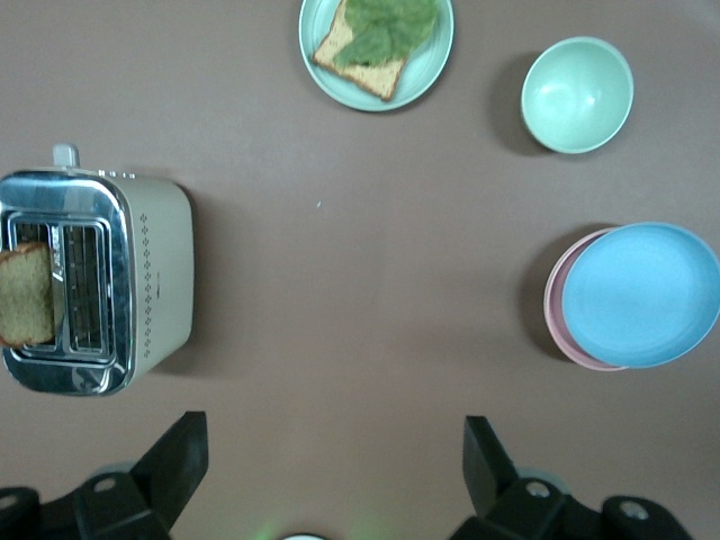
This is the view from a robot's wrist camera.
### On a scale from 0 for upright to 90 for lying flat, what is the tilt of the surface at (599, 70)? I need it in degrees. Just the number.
52

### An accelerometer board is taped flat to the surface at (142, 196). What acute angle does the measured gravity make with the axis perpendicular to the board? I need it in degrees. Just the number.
89

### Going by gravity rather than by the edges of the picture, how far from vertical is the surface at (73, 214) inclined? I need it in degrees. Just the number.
86

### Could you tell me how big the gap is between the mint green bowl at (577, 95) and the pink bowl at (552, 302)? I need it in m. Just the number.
0.109

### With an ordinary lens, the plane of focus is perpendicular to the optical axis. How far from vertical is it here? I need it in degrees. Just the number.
81

